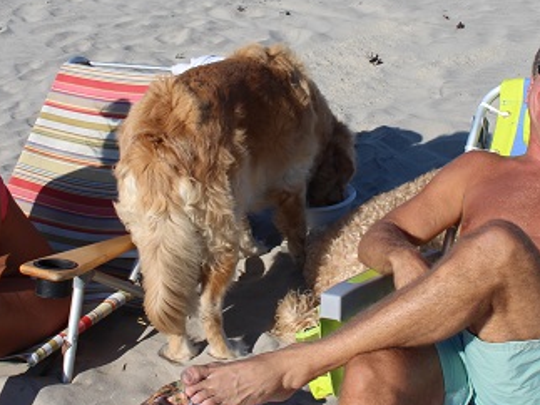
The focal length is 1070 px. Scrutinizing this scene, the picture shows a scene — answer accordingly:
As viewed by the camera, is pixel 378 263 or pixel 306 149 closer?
pixel 378 263

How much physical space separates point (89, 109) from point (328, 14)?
9.69 ft

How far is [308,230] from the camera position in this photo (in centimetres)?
446

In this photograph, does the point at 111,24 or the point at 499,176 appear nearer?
the point at 499,176

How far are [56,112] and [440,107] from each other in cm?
210

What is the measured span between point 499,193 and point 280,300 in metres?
1.23

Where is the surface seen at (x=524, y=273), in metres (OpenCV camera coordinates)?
(0.60, 0.17, 2.52)

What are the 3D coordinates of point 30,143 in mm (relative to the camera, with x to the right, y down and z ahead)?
(-1054, -265, 4760)

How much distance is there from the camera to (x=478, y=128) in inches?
160

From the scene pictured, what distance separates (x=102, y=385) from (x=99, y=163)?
47.7 inches

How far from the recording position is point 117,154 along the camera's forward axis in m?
4.55

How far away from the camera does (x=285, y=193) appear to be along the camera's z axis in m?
4.27

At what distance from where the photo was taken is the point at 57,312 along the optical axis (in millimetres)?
3708

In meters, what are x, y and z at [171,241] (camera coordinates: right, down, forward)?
(-0.32, 0.13, 3.56)

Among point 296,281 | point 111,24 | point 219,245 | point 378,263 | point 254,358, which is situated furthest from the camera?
point 111,24

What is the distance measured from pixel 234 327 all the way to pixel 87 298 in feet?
1.90

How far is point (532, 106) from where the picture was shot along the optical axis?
3295mm

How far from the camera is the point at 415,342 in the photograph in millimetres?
2596

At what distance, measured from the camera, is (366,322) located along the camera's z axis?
2.60 metres

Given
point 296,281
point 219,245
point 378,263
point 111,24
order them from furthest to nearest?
point 111,24 → point 296,281 → point 219,245 → point 378,263

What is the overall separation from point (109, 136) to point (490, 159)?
1.85 meters

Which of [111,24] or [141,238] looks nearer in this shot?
[141,238]

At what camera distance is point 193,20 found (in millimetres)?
7328
